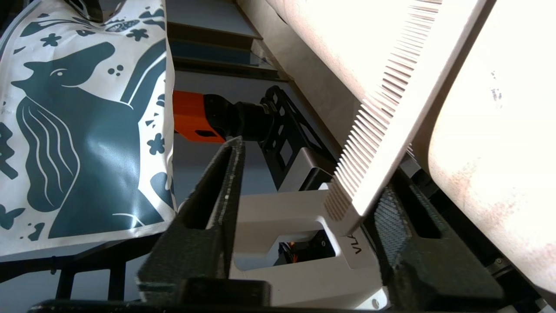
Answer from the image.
how far is the spot at x=265, y=30 from the spot at x=14, y=48 in real life
I need it in centimeters.
Answer: 203.5 cm
how far is the spot at x=48, y=137 from the spot at x=335, y=296 in real life
I need it in centimeters.
Answer: 31.2 cm
how far is the spot at x=294, y=134 from the spot at x=123, y=141 in real life
I need it in centimeters.
Answer: 44.9 cm
Checking: how far is the spot at x=265, y=30 from my camera right now? I need it in centimeters.
Answer: 203.3 cm
depth of the spot at x=123, y=141
I need it in centimeters.
Answer: 16.6 cm
Estimate the distance from the camera to the spot at x=294, y=134. I need it in centimeters.
Answer: 59.6 cm
What's the camera depth reading for the spot at x=48, y=137? I need it in centimeters.
Answer: 16.3 cm
Please tell me the depth of the spot at x=335, y=296 as seen from the camera. I need it in centimeters.
Answer: 32.6 cm
